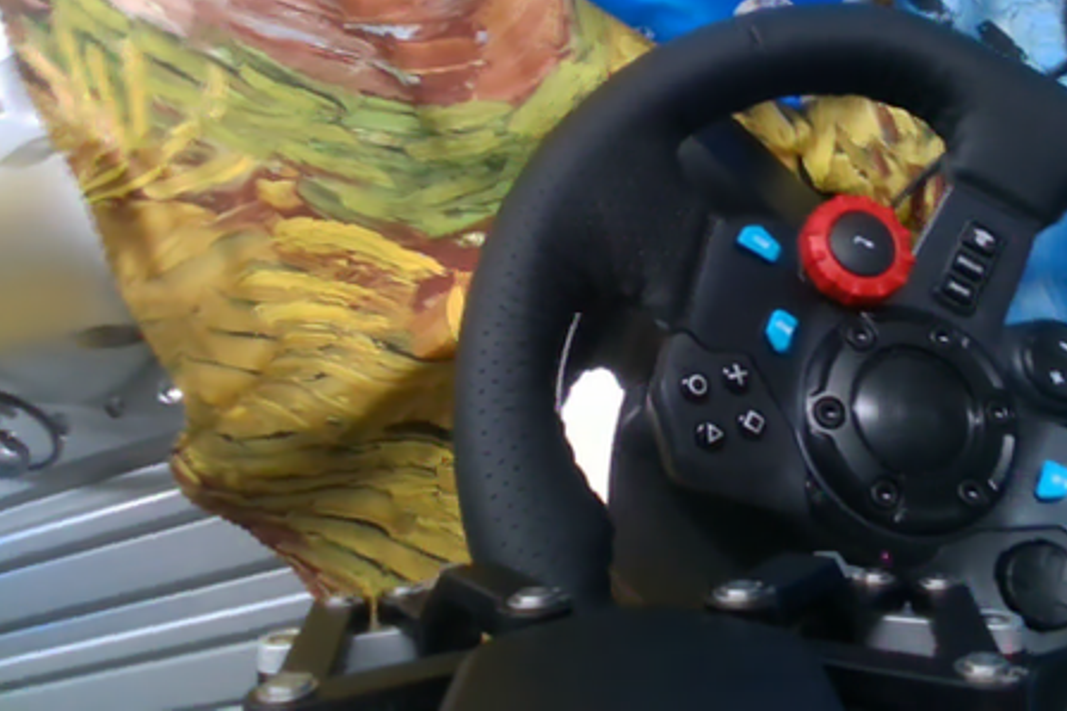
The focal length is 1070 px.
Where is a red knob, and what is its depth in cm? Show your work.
Position in the image: (853, 237)
Endpoints: (804, 225), (906, 276)
Size in pixels = √((906 - 804)² + (276 - 225)²) = 114 px
Real size ≈ 3.6 cm
Distance = focal length · real size / size in pixels = 1070 · 3.6 / 114 = 33.8 cm
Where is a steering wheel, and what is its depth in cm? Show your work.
Position in the image: (913, 447)
Endpoints: (889, 552), (976, 44)
Size in pixels = √((976 - 889)² + (552 - 44)²) = 515 px
Real size ≈ 17.1 cm
Distance = focal length · real size / size in pixels = 1070 · 17.1 / 515 = 35.5 cm
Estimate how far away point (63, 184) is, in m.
0.567
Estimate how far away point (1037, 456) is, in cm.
33.9
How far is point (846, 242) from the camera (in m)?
0.338
